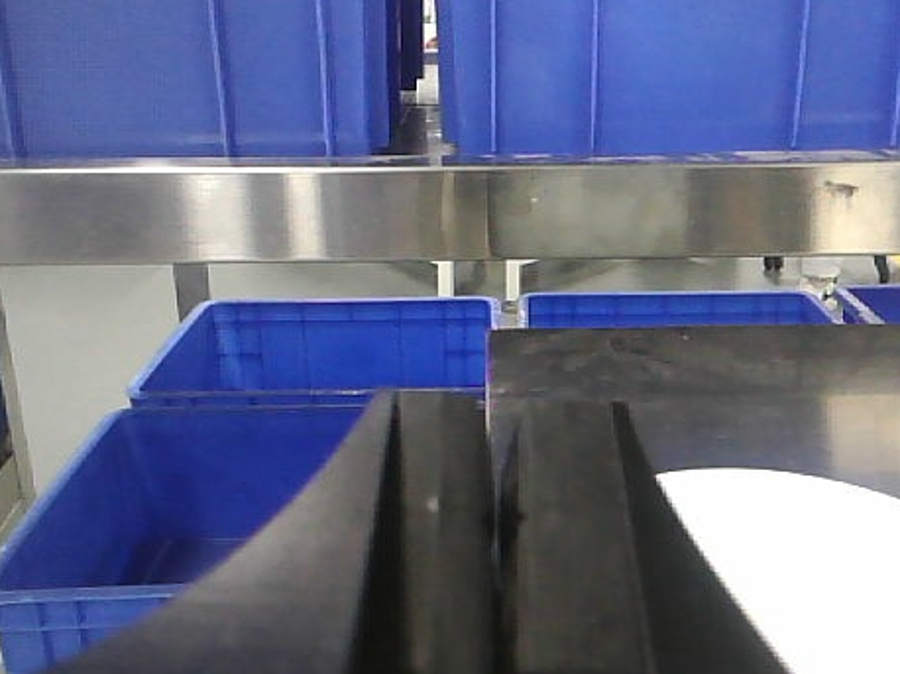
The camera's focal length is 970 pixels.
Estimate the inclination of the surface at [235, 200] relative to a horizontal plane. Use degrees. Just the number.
88

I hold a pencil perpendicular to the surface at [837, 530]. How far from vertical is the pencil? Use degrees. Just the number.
10

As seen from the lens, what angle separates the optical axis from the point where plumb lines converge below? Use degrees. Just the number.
67

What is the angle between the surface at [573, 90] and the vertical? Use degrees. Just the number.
1

